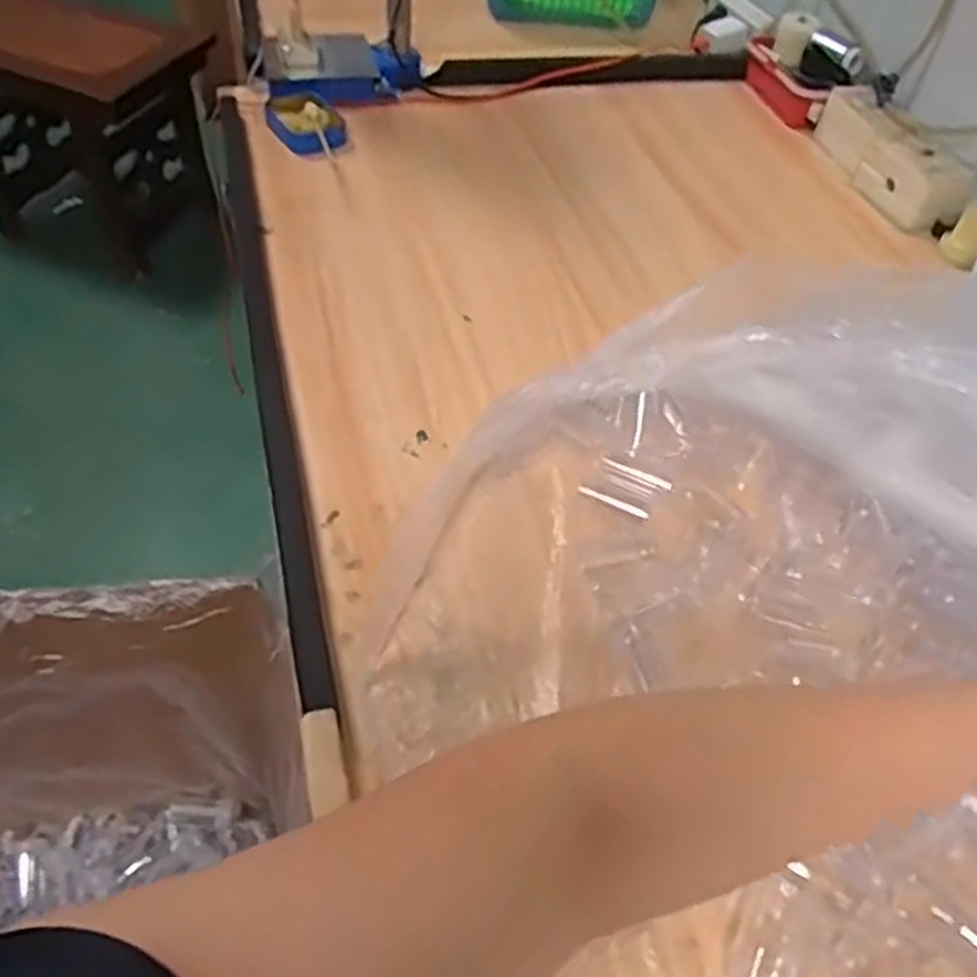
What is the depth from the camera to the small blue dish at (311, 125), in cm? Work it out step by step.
Edges: (266, 124), (345, 124)
Physical size across the view ≈ 9.0 cm
Apparent size = 345 - 266 = 79 px
Focal length ≈ 840 px
Depth = focal length × physical size / apparent size = 840 × 9.0 / 79 = 95.7 cm
